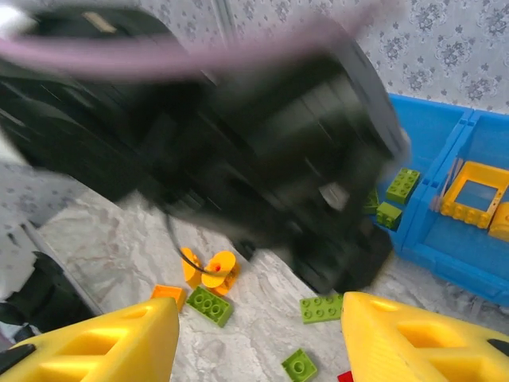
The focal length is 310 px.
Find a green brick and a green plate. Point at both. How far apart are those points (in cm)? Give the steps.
Green brick: at (208, 305), depth ~ 45.4 cm
Green plate: at (321, 306), depth ~ 41.9 cm
Gap in the image plane ~ 15.8 cm
Depth gap = 45.4 - 41.9 = 3.5 cm
Distance = sqrt(gap in the image plane**2 + depth gap**2) = sqrt(15.8**2 + 3.5**2) = 16.2 cm
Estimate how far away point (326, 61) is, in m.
0.100
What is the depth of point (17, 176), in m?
0.656
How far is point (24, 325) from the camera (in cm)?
50.7
